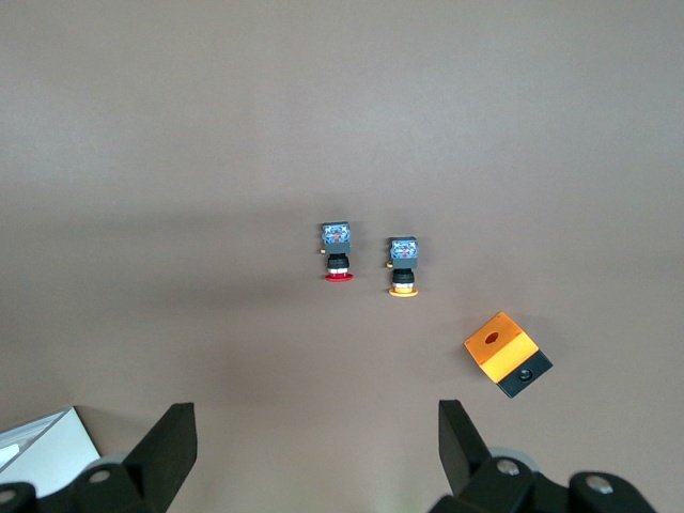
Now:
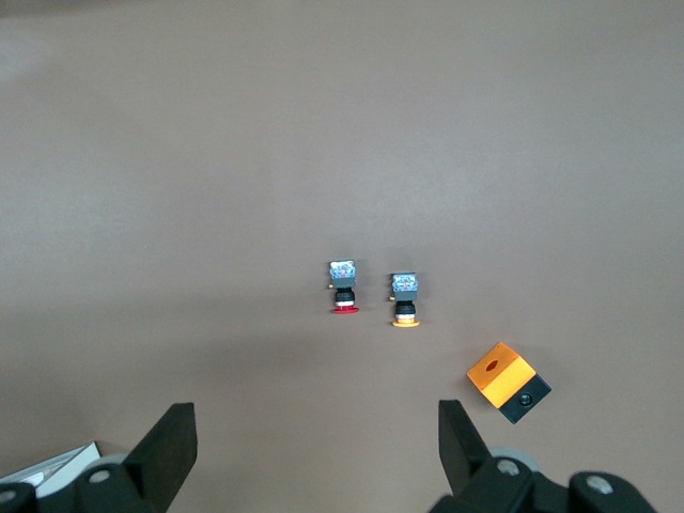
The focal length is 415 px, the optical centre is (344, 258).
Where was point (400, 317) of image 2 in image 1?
[397, 286]
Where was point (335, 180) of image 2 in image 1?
[329, 130]
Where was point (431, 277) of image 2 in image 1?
[432, 242]
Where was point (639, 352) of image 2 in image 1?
[644, 324]
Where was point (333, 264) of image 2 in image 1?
[326, 227]
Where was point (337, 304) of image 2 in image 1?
[329, 270]
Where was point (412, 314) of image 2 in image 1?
[410, 283]
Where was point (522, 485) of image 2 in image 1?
on the gripper
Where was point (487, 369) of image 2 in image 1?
[487, 341]
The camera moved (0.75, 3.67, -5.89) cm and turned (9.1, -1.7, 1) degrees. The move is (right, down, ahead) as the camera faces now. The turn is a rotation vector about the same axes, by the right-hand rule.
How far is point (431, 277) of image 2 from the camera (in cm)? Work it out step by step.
In image 1: (432, 242)
Lens distortion: small
Without the rotation = (432, 242) rotated by (-9.1, 1.7, -1) degrees = (446, 307)
Shift in y = 307 - 277 = 30 px
Pixels from centre = 307 - 258 = 49 px
Depth = (focal length * move down - pixels from centre * move ahead) / shift = (415 * 3.67 - 49 * (-5.89)) / 30 = (1523.05 - (-288.61)) / 30 = 1811.66 / 30 = 60.4 cm
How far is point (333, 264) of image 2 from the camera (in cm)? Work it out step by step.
In image 1: (326, 227)
Lens distortion: small
Without the rotation = (326, 227) rotated by (-9.1, 1.7, -1) degrees = (338, 293)
Shift in y = 293 - 264 = 29 px
Pixels from centre = 293 - 258 = 35 px
Depth = (focal length * move down - pixels from centre * move ahead) / shift = (415 * 3.67 - 35 * (-5.89)) / 29 = (1523.05 - (-206.15)) / 29 = 1729.2 / 29 = 59.6 cm
